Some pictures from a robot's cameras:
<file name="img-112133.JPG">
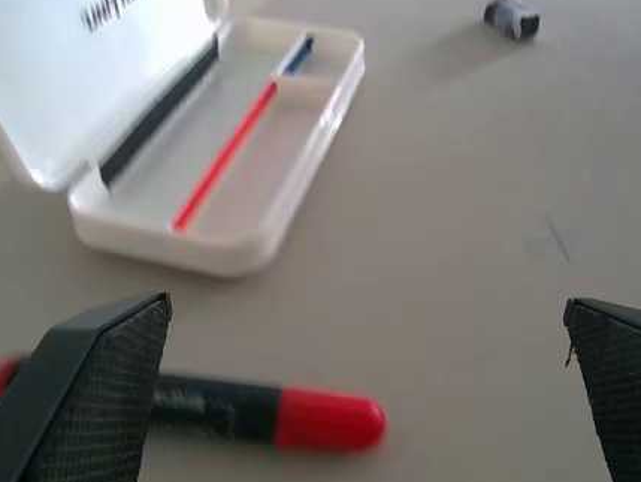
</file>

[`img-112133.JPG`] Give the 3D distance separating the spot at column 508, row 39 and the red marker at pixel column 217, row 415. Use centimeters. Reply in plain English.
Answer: Just about 29.8 cm.
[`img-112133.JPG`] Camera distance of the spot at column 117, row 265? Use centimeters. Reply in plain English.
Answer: About 22.8 cm from the camera.
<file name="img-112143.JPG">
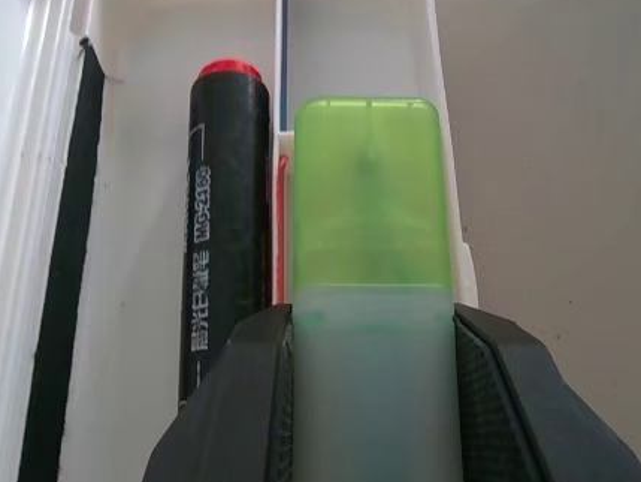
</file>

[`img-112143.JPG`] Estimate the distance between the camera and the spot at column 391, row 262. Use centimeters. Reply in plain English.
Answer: About 9.1 cm.
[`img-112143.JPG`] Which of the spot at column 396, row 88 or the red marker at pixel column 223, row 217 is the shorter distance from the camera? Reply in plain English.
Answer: The red marker at pixel column 223, row 217.
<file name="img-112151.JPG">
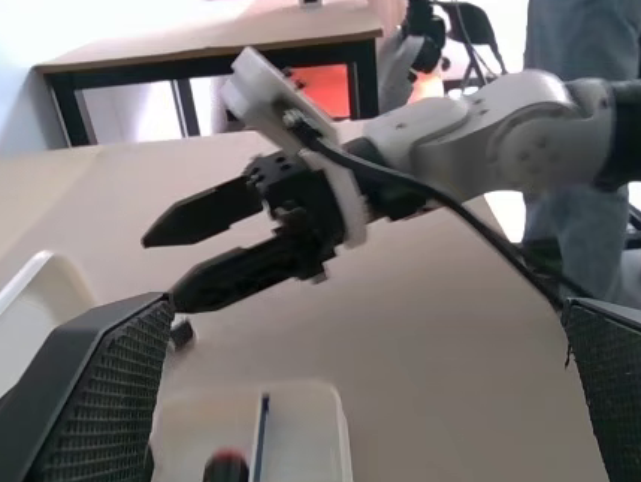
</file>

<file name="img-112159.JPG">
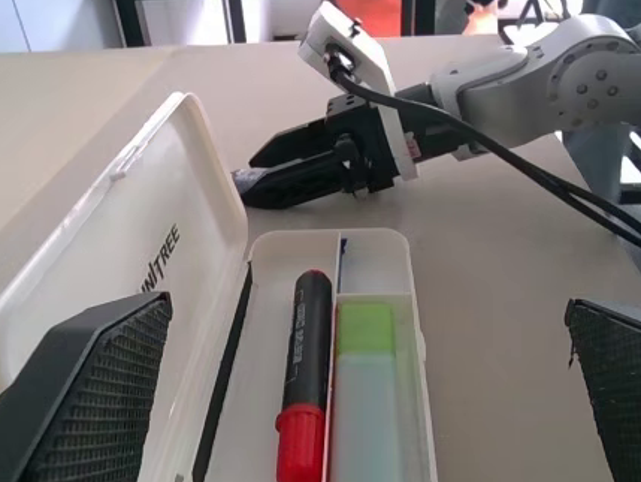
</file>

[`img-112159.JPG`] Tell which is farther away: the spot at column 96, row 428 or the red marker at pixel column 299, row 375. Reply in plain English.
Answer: The red marker at pixel column 299, row 375, I'd say.
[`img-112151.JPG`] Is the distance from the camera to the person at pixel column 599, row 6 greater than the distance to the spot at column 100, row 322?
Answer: yep
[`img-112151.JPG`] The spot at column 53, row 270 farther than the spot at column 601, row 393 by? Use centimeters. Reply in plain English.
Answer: It's 16.6 cm farther away.
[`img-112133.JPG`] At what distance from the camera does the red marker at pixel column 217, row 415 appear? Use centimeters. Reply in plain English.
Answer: About 17.0 cm from the camera.
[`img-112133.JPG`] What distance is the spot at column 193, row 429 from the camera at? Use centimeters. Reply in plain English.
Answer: That's 17.2 cm.
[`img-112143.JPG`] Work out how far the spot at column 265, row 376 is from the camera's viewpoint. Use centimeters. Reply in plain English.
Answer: About 7.1 cm.
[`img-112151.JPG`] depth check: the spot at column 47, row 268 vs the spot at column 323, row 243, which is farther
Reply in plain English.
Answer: The spot at column 323, row 243 is the farther one.
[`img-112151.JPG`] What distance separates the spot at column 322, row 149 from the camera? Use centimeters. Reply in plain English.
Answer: Its depth is about 27.9 cm.
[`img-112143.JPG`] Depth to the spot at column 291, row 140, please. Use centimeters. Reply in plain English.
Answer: Approximately 12.5 cm.
